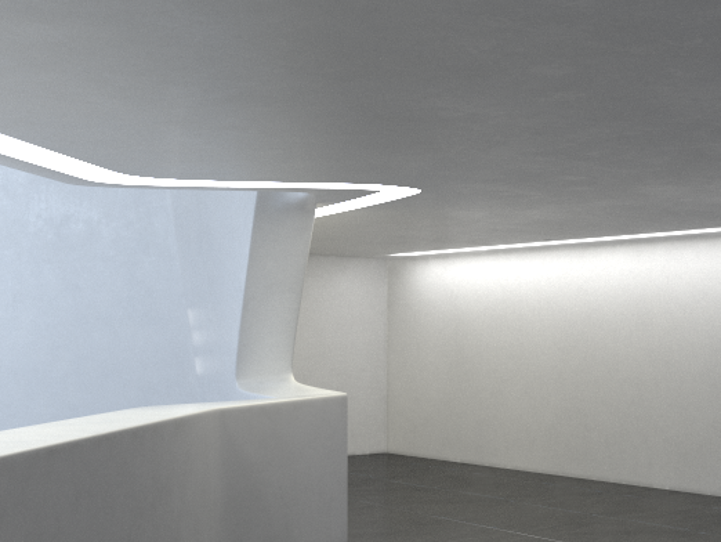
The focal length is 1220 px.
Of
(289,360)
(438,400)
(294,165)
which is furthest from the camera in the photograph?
(438,400)

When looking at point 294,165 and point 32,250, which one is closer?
point 294,165

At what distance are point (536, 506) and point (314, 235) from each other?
5455 mm

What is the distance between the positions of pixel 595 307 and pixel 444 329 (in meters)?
3.94

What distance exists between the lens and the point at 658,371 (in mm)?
18536

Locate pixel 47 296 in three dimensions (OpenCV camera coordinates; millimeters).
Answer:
(-4693, 400, 18906)

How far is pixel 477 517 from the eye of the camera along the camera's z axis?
15.7 metres

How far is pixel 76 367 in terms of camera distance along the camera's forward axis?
18584 mm

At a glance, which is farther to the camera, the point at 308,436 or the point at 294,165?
the point at 308,436

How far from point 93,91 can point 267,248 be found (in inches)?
286

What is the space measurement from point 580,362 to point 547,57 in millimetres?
13759

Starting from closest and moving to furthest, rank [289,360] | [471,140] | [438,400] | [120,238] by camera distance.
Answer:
1. [471,140]
2. [289,360]
3. [120,238]
4. [438,400]

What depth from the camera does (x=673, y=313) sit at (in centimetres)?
1833

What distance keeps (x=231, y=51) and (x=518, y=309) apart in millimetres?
15321

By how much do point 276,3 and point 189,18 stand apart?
465mm

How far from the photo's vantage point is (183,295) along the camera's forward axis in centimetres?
1762

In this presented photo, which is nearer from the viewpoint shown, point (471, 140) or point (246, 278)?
point (471, 140)

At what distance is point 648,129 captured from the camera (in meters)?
8.99

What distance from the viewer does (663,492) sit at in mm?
17906

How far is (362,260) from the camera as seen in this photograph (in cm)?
2408

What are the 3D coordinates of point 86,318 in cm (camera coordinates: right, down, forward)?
(-404, 72, 1852)

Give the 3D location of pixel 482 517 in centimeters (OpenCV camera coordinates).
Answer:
(158, 319, 1565)

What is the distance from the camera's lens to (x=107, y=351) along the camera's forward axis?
60.0 ft
